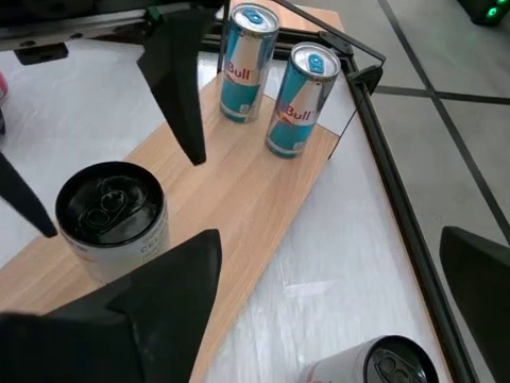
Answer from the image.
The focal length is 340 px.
Would the gripper still be short of the slim can at x=255, y=22 after advancing 200 millimetres in the direction it points? yep
Follow the gripper's pointing line: does it get within 50 millimetres of the slim can at x=255, y=22? nope
I need to center on the silver can at x=111, y=203. Shift left or right? Reply in plain English. For the silver can at x=111, y=203, it's left.
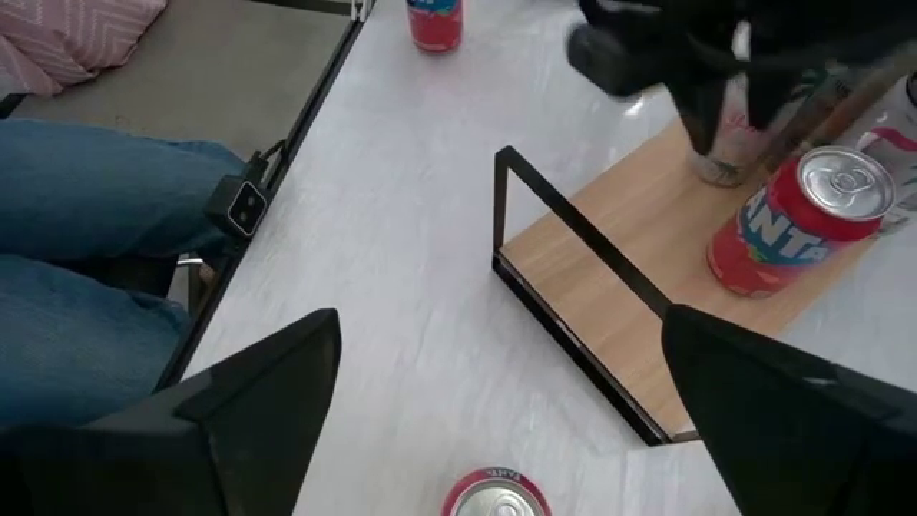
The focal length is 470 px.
Would the gripper still be short of the silver-and-red cola can at x=817, y=209 after advancing 100 millimetres in the direction it points? yep
I need to center on the silver-and-red cola can at x=817, y=209. Shift left or right? Reply in plain English. For the silver-and-red cola can at x=817, y=209, it's right.
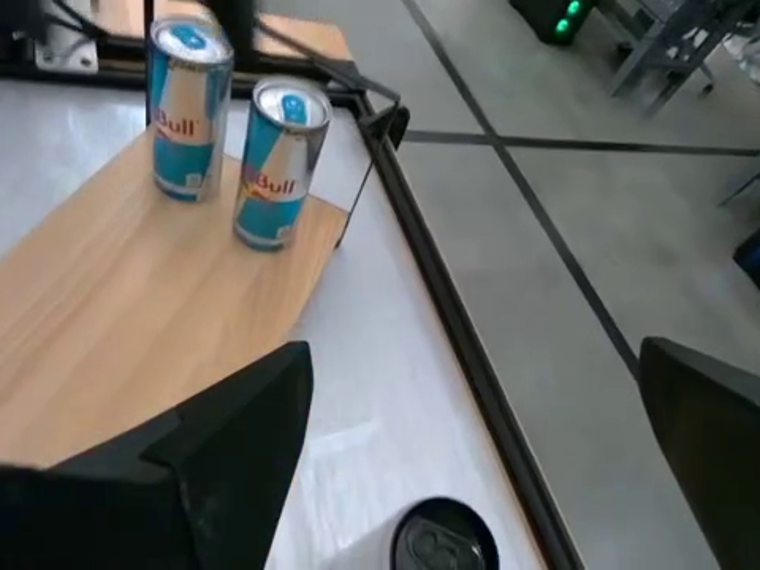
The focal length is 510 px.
Would the gripper still be short of the slim can at x=288, y=108 after advancing 500 millimetres in the direction it points? nope
I need to center on the slim can at x=288, y=108. Shift left or right? Reply in plain English. For the slim can at x=288, y=108, it's left.
